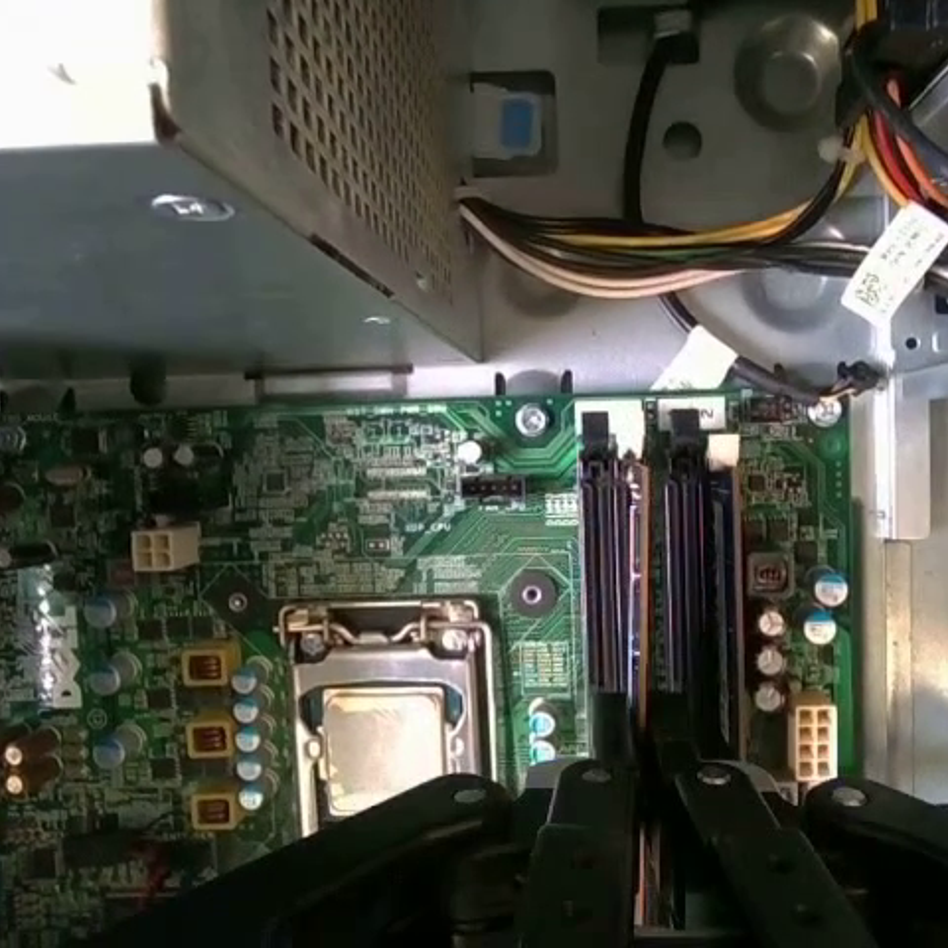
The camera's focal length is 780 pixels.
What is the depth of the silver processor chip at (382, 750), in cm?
19.5
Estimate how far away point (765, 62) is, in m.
0.199
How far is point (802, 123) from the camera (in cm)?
20.0
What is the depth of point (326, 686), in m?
0.193
